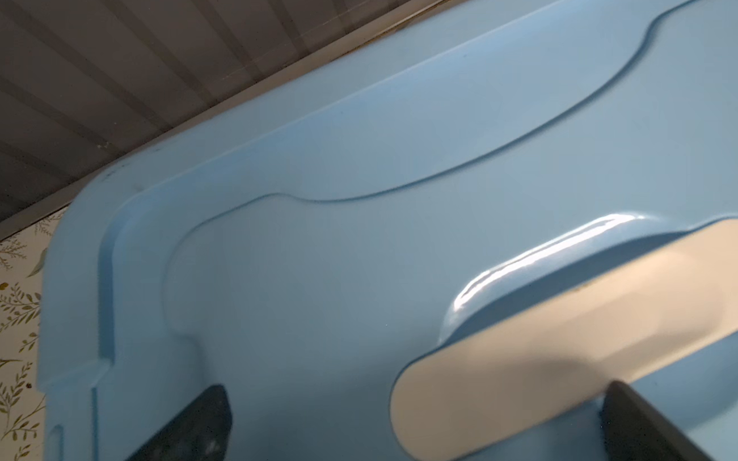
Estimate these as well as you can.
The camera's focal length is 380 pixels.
**Which is closer: point (83, 41), point (220, 59)?
Options: point (83, 41) | point (220, 59)**
point (83, 41)

**How far away does point (233, 35) sit from the point where this was shot?
Options: 38 cm | 53 cm**
38 cm

**checking depth order, point (505, 459) or point (309, 268) nearer the camera?
Options: point (309, 268) | point (505, 459)**
point (505, 459)

**Work out how far point (40, 267) is from the camera's viewpoint.
Options: 20 cm | 40 cm | 28 cm | 14 cm**
40 cm

